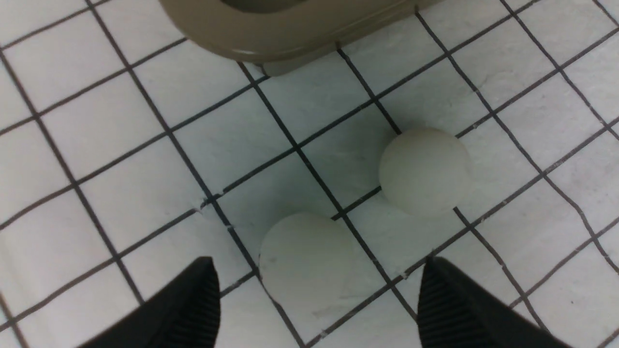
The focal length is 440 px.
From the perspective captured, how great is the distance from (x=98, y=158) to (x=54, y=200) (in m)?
0.026

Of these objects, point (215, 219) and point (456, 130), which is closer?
point (215, 219)

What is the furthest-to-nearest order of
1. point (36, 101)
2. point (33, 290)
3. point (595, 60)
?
point (595, 60)
point (36, 101)
point (33, 290)

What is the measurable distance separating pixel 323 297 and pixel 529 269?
99 mm

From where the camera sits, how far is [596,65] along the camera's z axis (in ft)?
0.789

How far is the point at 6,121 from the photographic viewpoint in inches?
7.99

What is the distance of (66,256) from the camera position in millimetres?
190

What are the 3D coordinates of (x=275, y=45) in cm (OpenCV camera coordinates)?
(-1.0, -3.9, 12.7)

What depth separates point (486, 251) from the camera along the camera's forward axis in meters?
0.207

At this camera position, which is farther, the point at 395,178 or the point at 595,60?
the point at 595,60

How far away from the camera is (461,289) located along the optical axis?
0.312ft

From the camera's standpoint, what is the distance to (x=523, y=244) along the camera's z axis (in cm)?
21.0

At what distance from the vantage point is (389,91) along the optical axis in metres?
0.226

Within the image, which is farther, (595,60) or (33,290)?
(595,60)

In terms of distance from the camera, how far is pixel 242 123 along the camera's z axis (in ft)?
0.698

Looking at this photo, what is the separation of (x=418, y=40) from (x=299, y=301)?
0.486 ft

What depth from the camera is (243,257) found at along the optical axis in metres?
0.196

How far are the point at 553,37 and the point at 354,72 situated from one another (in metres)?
0.115

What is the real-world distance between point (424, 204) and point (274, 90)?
3.65 inches

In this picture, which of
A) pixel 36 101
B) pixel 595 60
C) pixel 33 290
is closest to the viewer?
pixel 33 290

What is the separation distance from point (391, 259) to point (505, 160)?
0.078 m

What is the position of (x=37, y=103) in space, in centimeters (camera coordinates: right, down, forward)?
(-12.9, -3.6, 20.6)

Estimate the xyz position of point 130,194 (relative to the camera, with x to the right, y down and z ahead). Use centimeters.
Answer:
(-8.2, 0.7, 19.9)
